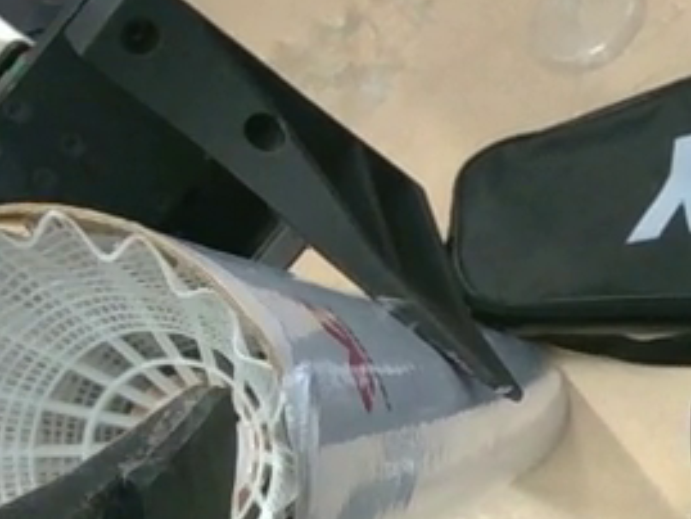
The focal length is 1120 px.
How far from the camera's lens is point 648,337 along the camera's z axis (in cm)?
48.8

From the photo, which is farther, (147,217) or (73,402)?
(147,217)

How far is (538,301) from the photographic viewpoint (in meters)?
0.513

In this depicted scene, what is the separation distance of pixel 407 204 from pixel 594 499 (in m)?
0.248

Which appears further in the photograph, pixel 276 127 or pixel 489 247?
pixel 489 247

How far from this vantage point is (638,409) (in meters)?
0.484

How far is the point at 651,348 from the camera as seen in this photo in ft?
1.593

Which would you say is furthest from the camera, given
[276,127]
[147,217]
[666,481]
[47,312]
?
[666,481]

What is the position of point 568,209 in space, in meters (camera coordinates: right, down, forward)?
(0.108, -0.024, 0.527)

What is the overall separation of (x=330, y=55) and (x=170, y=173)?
41.0 cm

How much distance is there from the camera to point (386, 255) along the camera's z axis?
0.828 feet

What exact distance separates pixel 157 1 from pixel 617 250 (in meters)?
0.317

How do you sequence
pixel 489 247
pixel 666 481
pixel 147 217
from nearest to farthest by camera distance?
pixel 147 217, pixel 666 481, pixel 489 247

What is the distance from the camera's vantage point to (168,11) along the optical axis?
0.792ft

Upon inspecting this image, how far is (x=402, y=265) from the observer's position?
256mm

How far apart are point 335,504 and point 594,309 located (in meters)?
0.365

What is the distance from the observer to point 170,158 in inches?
10.58

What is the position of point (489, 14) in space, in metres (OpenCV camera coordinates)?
(0.080, -0.134, 0.609)

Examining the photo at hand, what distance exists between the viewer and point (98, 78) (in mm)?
251

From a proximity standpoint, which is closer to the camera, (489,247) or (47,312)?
(47,312)

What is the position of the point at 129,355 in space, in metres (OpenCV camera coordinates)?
(-0.030, 0.014, 0.160)

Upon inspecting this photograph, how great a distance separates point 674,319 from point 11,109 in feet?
1.062

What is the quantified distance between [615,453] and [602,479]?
0.013m
